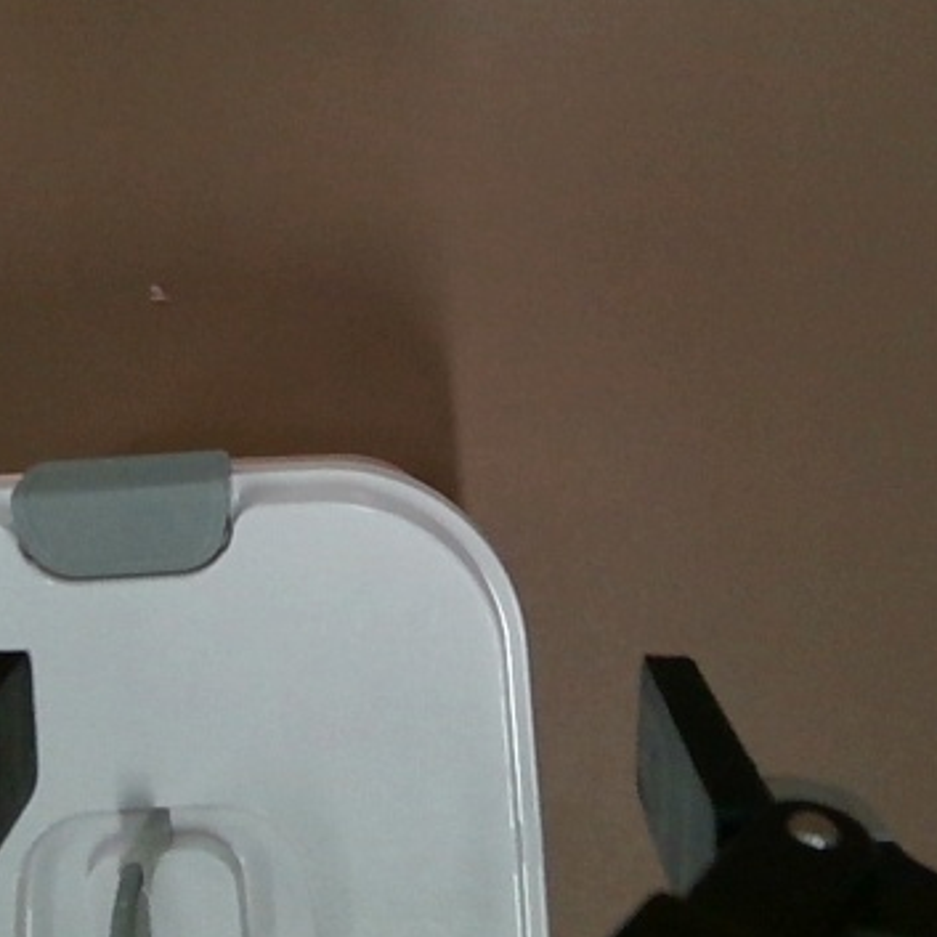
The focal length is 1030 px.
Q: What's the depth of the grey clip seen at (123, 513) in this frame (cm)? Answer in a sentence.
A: The grey clip seen at (123, 513) sits 30.2 centimetres from the camera.
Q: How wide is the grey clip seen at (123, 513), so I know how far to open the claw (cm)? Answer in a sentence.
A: Side to side, the width of the grey clip seen at (123, 513) is about 3.6 centimetres.
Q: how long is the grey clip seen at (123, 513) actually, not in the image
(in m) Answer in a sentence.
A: The actual length of the grey clip seen at (123, 513) is close to 0.065 metres.
